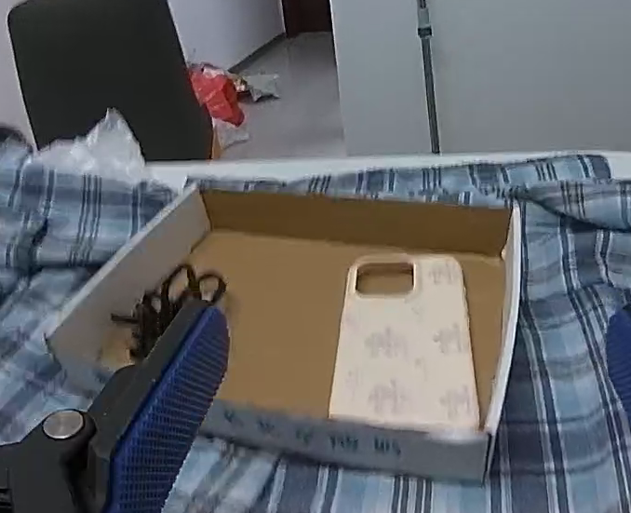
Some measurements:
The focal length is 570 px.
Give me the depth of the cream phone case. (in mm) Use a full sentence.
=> The distance between the lens and the cream phone case is 300 millimetres.
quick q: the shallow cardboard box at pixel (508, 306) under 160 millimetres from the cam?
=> no
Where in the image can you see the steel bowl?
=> I can't find the steel bowl in this picture.
